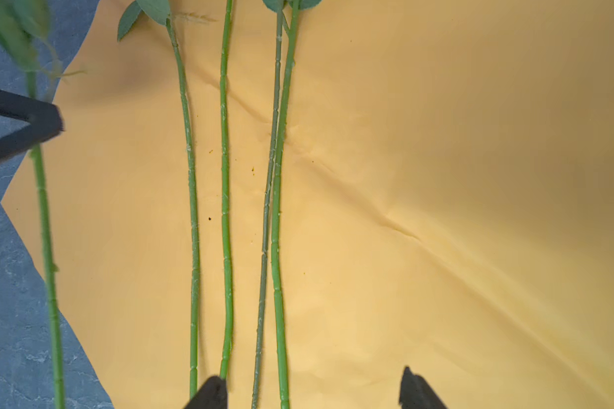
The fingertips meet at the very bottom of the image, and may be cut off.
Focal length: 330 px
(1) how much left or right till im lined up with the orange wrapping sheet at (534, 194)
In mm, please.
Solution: right: 137
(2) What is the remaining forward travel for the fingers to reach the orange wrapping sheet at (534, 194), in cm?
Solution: 12.1
